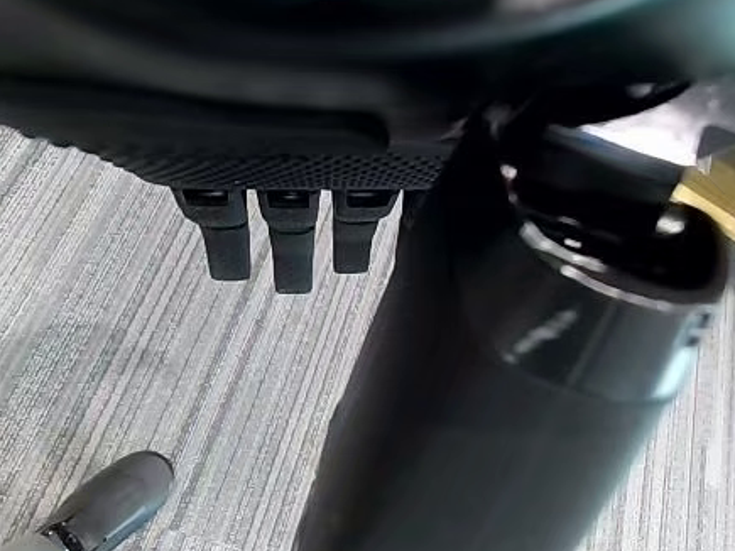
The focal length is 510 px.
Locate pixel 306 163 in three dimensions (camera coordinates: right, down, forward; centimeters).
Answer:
(-0.9, -1.6, 7.4)

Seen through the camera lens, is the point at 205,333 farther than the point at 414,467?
Yes

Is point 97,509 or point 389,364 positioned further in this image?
point 97,509

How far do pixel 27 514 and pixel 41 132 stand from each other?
0.575 m

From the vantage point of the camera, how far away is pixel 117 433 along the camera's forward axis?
1.732 feet

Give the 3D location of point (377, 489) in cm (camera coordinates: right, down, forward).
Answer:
(0.1, 2.7, 6.5)

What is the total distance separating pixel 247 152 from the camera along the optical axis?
7.2cm

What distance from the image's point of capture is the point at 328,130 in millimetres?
63

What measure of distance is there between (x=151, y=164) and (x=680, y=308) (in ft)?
0.225

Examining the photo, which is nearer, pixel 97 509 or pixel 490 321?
pixel 490 321

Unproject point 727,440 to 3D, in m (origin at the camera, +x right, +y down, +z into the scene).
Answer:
(0.648, 0.298, 0.972)

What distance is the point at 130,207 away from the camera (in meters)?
0.577

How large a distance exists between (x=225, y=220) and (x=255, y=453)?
513 mm

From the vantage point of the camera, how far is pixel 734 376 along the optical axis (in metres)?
1.014

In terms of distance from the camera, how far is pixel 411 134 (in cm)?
6.5

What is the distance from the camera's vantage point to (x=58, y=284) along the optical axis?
0.532 meters

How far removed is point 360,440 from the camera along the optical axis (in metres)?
0.067

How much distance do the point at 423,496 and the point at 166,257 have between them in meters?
0.576

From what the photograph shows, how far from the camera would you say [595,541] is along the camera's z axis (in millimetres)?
776

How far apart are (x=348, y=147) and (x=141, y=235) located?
57.2 cm

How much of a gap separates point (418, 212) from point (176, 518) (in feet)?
1.920
